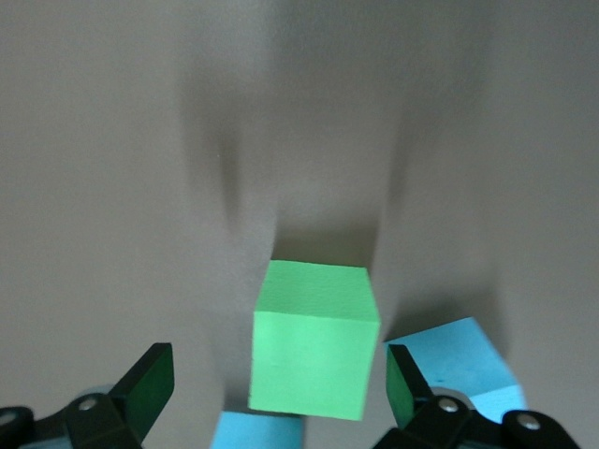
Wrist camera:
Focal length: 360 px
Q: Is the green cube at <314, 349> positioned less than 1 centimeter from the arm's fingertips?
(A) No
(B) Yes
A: (A) No
